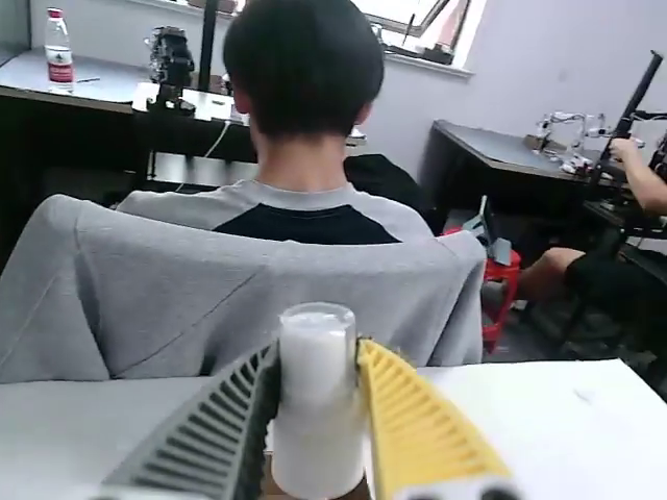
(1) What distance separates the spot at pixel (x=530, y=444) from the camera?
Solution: It's about 54.1 cm away.
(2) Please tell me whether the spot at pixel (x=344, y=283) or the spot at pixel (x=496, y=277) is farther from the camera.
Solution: The spot at pixel (x=496, y=277).
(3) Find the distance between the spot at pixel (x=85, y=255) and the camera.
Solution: I'd say 42.0 cm.
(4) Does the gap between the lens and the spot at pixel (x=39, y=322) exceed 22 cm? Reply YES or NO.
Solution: YES
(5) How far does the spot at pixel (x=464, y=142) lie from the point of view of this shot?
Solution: Approximately 206.3 cm.
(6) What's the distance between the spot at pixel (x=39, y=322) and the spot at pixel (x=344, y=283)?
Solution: I get 29.3 cm.
